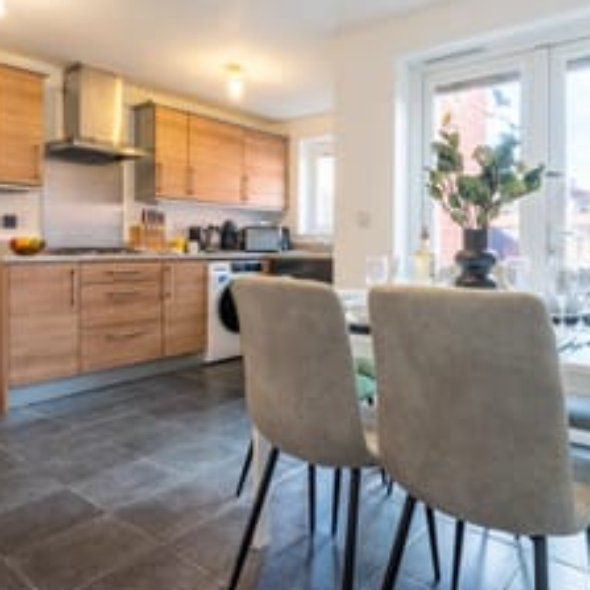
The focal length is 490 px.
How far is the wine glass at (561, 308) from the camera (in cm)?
144.5
